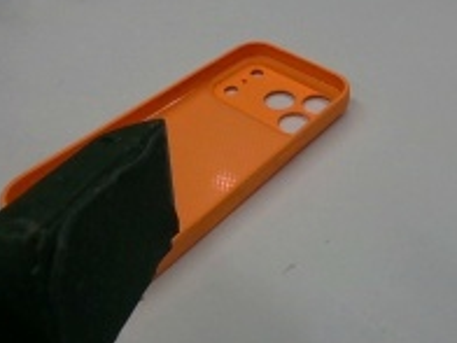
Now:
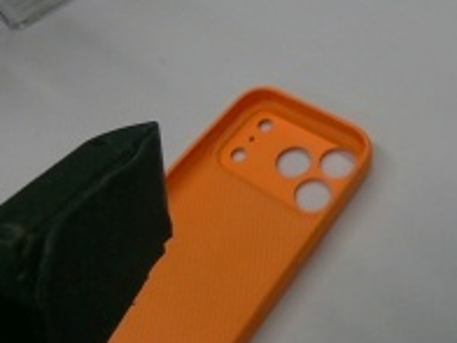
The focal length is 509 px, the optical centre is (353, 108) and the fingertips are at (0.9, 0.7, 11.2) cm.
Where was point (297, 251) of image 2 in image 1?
[278, 151]
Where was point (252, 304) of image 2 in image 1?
[232, 191]
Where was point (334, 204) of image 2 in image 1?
[310, 127]
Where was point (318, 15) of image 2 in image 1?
[309, 8]
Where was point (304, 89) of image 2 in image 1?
[293, 55]
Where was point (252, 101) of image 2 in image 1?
[247, 54]
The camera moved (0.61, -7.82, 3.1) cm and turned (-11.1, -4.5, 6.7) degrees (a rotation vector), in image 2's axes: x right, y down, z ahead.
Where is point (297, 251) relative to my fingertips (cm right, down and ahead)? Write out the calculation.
In image 1: (278, 151)
Lens distortion: small
With the camera's turn undone = (278, 151) rotated by (11.1, 4.5, -6.7) degrees = (318, 58)
Parallax in y = 58 - 251 = -193 px
Pixels from centre = 58 - 108 = -50 px
Depth = (focal length * move down - pixels from centre * move ahead) / parallax = (509 * (-7.82) - (-50) * 3.1) / (-193) = (-3980.38 - (-155)) / (-193) = -3825.38 / (-193) = 19.8 cm
Right of the camera = (x - centre x) * depth / focal length = (297 - 353) * 19.8 / 509 = -2.2 cm
Down from the camera = (y - centre y) * depth / focal length = (251 - 108) * 19.8 / 509 = 5.6 cm
Offset = (right, down, depth) - fingertips = (-2.2, 5.6, 19.8) - (0.9, 0.7, 11.2) = (-3.1, 4.9, 8.6) cm
Between the fingers? no
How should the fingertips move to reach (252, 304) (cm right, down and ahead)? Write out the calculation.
In image 1: (232, 191)
Lens distortion: small
With the camera's turn undone = (232, 191) rotated by (11.1, 4.5, -6.7) degrees = (279, 102)
Parallax in y = 102 - 304 = -202 px
Pixels from centre = 102 - 108 = -6 px
Depth = (focal length * move down - pixels from centre * move ahead) / parallax = (509 * (-7.82) - (-6) * 3.1) / (-202) = (-3980.38 - (-18.6)) / (-202) = -3961.78 / (-202) = 19.6 cm
Right of the camera = (x - centre x) * depth / focal length = (252 - 353) * 19.6 / 509 = -3.9 cm
Down from the camera = (y - centre y) * depth / focal length = (304 - 108) * 19.6 / 509 = 7.5 cm
Offset = (right, down, depth) - fingertips = (-3.9, 7.5, 19.6) - (0.9, 0.7, 11.2) = (-4.8, 6.8, 8.4) cm
Between the fingers? no
